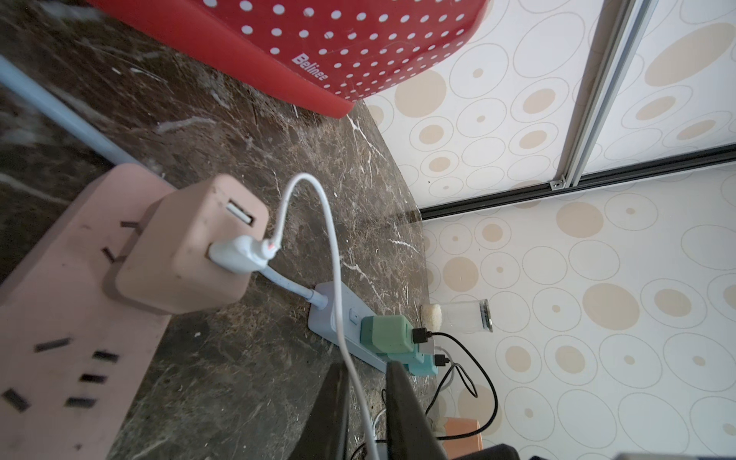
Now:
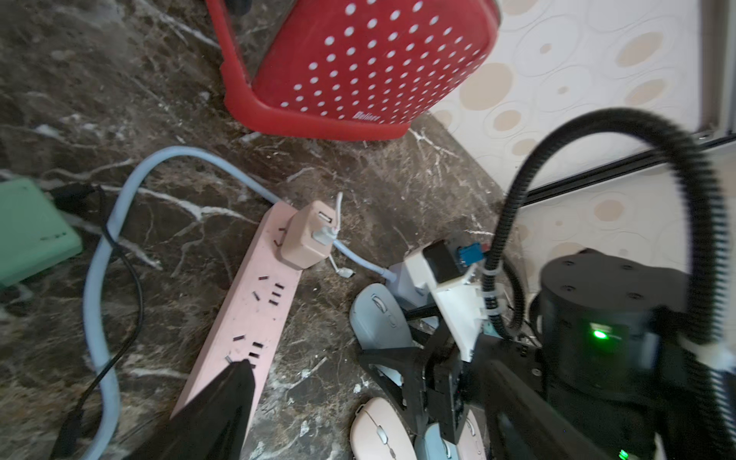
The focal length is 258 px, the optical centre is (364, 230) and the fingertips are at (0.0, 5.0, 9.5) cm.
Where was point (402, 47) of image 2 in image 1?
out of view
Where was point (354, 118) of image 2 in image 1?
[294, 63]
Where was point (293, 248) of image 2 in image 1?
[155, 274]
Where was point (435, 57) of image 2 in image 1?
[417, 17]
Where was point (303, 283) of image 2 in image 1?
[173, 327]
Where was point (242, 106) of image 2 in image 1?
out of view
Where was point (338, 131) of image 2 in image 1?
[267, 74]
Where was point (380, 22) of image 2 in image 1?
out of view
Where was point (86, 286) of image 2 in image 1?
out of view
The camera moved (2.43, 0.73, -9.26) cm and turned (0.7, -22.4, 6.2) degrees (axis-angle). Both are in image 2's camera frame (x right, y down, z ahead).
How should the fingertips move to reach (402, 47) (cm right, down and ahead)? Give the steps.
In image 1: out of view, so can't triangulate
Depth ≈ 21.2 cm
Right of the camera ≈ 3.1 cm
Down from the camera ≈ -14.1 cm
From the fingertips = (right, down, depth) − fingertips = (3.1, -14.1, 21.2) − (0.0, 5.0, 9.5) = (3.1, -19.1, 11.7) cm
Between the fingers? no
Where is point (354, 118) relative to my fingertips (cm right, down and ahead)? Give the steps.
In image 1: (294, 63)
Lens distortion: small
Without the rotation = (294, 63) rotated by (-0.7, 22.4, -6.2) degrees = (380, 77)
Disparity in y = 77 − 118 = -41 px
Pixels from centre = 77 − 230 = -153 px
Depth = (focal length × move down − pixels from centre × move ahead) ÷ disparity = (258 × 0.73 − (-153) × (-9.26)) ÷ (-41) = (188.34 − 1416.78) ÷ (-41) = -1228.44 ÷ (-41) = 30.0 cm
Right of the camera ≈ -1.1 cm
Down from the camera ≈ -12.2 cm
From the fingertips = (right, down, depth) − fingertips = (-1.1, -12.2, 30.0) − (0.0, 5.0, 9.5) = (-1.1, -17.2, 20.5) cm
Between the fingers? no
